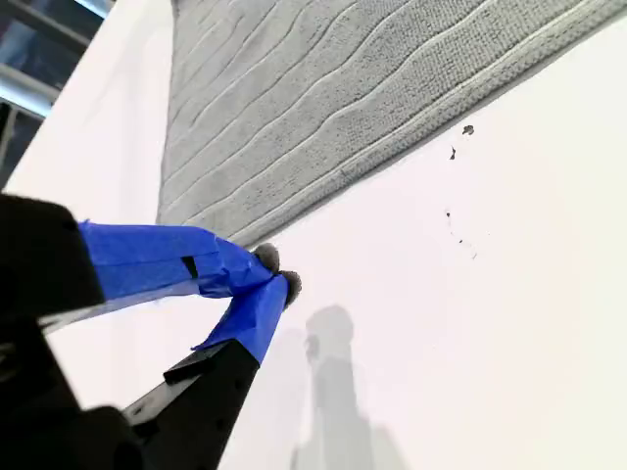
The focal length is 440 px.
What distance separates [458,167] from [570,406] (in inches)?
3.04

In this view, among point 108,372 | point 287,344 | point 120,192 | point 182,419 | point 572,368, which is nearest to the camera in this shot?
point 182,419

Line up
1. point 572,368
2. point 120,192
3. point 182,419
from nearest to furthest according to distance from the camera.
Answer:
point 182,419
point 572,368
point 120,192

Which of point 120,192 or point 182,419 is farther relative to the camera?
point 120,192

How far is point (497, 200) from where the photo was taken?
0.13m

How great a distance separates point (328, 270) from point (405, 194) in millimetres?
42

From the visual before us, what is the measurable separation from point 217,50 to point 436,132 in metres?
0.23

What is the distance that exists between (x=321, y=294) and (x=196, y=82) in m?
0.24

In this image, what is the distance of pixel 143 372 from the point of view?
252 millimetres

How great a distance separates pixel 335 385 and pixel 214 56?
0.27 meters

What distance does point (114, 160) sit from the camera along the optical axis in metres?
0.43

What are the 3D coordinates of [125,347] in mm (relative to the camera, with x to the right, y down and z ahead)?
(-119, 71, 278)

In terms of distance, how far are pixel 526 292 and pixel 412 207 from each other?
4.9 cm

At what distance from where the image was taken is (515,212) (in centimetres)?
12.9

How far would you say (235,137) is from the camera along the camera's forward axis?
263mm

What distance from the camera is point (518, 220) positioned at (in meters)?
0.13

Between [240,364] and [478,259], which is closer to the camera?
[240,364]

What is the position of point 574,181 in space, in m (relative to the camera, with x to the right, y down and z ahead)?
(0.070, -0.014, 0.120)

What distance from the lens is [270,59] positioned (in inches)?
10.35

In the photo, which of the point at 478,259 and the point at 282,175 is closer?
the point at 478,259

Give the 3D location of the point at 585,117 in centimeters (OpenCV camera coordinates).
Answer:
(7.5, -3.2, 12.3)

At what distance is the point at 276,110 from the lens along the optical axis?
0.784ft

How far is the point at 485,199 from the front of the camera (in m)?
0.14
